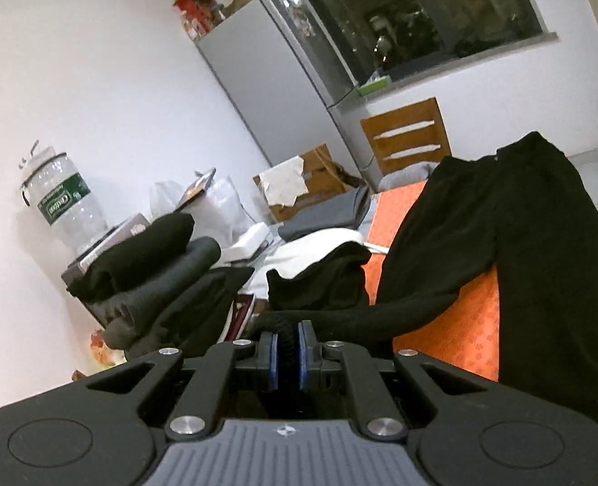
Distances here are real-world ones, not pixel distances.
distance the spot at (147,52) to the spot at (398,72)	1.52 m
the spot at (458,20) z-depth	1.57 m
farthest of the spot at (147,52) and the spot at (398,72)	The spot at (398,72)
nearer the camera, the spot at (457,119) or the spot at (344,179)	The spot at (344,179)
